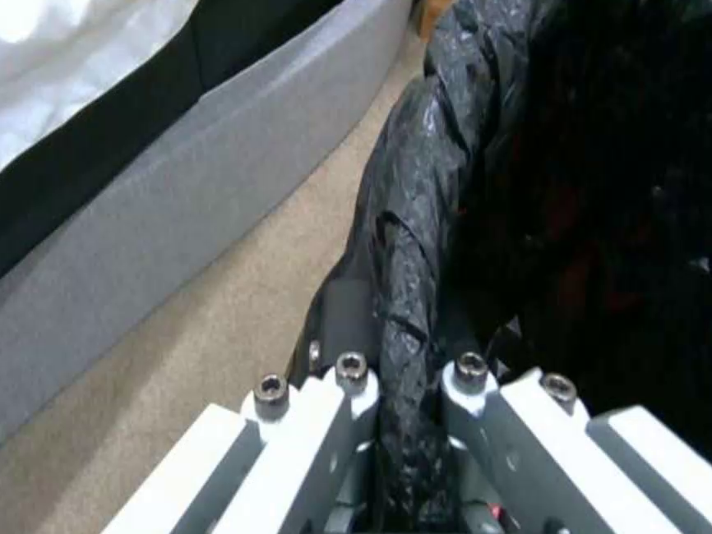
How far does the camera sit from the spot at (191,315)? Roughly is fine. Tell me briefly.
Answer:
Looks like 57 cm.
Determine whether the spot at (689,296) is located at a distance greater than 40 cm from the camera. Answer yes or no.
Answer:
no
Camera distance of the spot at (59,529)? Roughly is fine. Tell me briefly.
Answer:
That's 42 cm.
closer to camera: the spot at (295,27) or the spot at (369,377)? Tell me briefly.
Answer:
That's the spot at (369,377).
